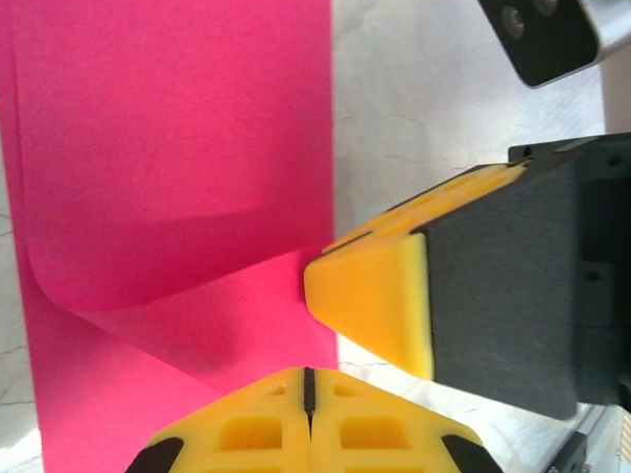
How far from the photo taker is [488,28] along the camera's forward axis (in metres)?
0.221

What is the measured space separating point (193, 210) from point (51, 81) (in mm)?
45

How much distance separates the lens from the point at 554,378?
0.301ft

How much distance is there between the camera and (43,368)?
0.305 ft

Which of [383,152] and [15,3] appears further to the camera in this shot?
[383,152]

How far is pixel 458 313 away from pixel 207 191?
0.074 metres

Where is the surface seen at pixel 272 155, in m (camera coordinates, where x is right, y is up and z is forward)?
(-0.014, 0.026, 0.132)

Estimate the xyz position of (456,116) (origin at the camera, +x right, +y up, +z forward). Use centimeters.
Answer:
(7.0, 6.0, 20.6)

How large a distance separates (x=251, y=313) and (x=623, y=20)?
0.123 meters

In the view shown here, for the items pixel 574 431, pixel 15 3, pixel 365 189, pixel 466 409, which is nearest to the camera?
pixel 15 3

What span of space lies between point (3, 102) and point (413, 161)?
5.86 inches

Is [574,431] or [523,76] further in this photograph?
[574,431]

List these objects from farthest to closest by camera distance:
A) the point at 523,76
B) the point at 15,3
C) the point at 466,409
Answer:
the point at 466,409 > the point at 523,76 > the point at 15,3

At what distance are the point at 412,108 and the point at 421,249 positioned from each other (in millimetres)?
111

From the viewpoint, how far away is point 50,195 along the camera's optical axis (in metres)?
0.091

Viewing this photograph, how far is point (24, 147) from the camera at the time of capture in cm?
8.7

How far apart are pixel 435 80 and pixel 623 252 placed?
0.406 feet

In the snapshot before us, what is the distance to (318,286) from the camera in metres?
0.113

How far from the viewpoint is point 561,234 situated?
8.6 cm

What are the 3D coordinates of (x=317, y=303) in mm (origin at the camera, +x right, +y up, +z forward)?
(0, -19, 115)

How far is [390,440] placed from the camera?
0.234ft

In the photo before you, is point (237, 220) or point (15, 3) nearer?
point (15, 3)

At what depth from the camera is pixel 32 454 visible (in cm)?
9.3
